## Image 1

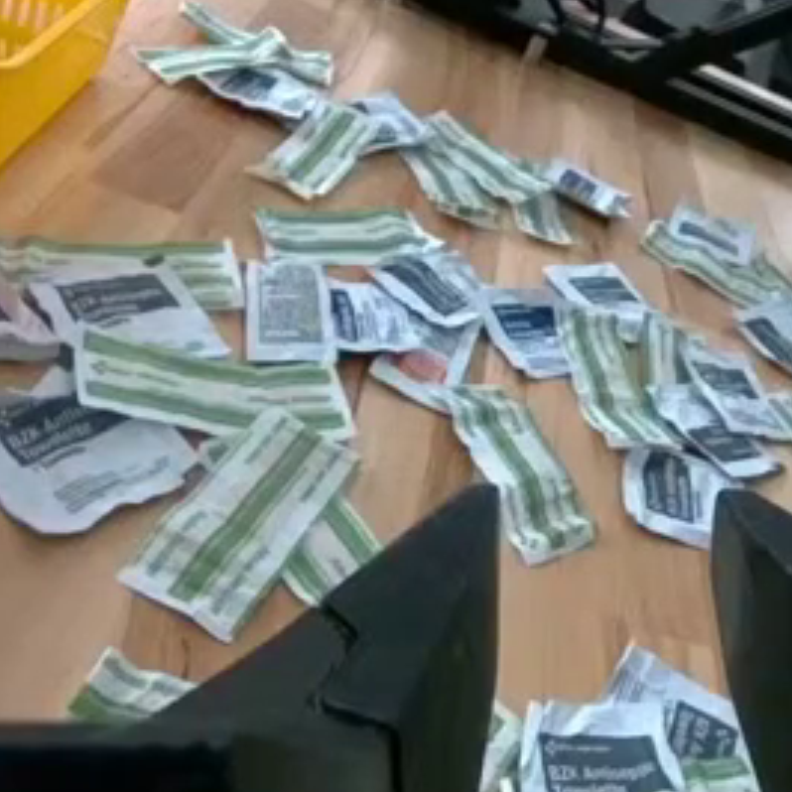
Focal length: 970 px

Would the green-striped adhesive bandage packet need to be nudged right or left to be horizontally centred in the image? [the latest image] right
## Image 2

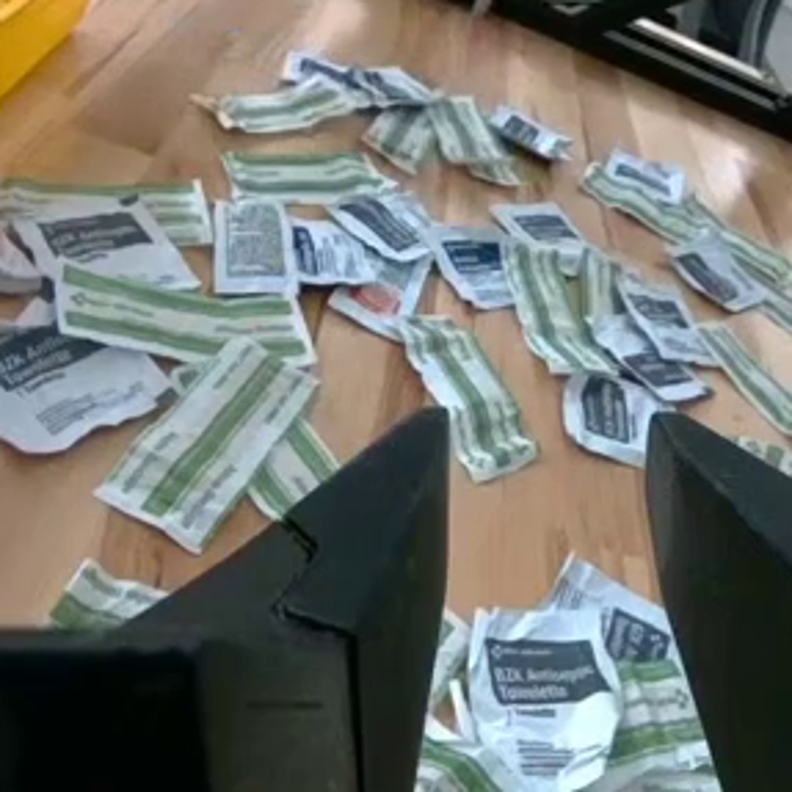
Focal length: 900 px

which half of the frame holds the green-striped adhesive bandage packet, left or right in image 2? left
